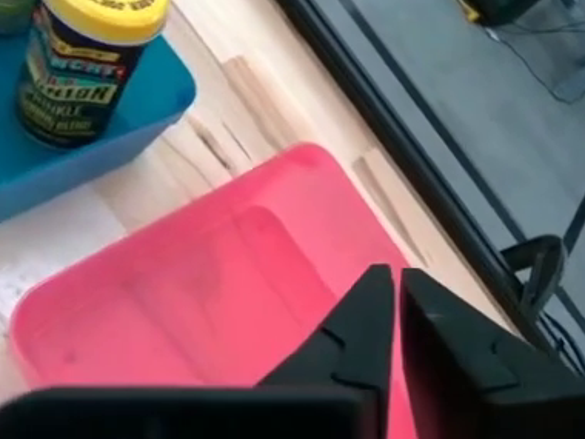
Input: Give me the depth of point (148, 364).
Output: 10.7 in
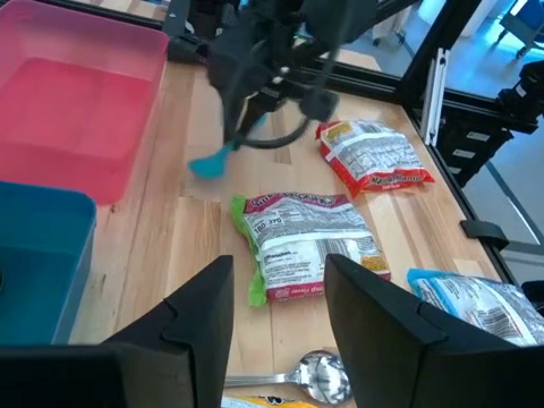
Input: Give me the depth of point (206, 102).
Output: 19.7 in
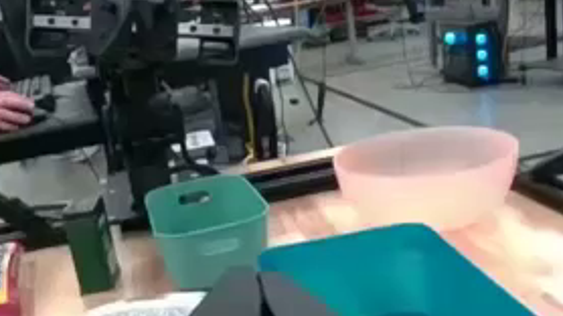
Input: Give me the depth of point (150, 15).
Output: 20.4 in
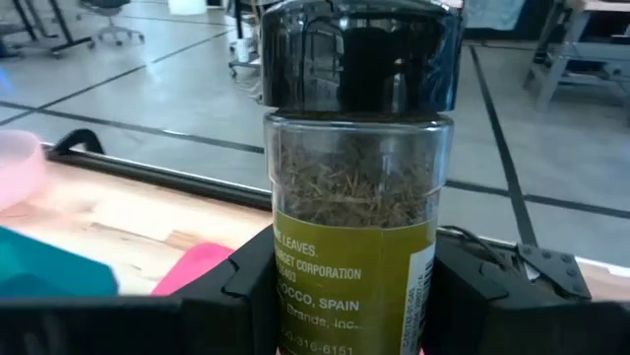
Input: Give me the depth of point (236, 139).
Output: 95.9 in
